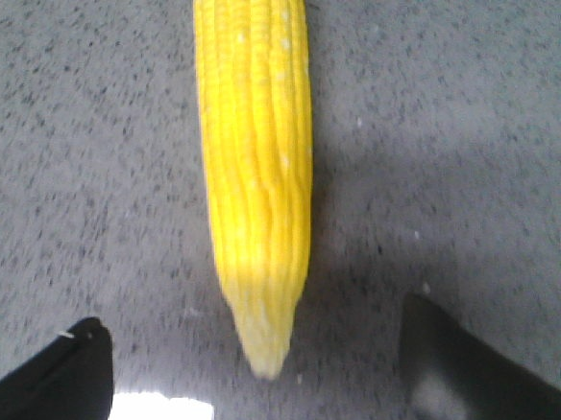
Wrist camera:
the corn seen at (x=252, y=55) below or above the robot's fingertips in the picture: above
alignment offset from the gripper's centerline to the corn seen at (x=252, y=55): left 0.3 cm and up 6.6 cm
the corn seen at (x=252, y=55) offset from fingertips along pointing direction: 10.7 cm
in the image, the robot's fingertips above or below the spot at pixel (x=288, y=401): above
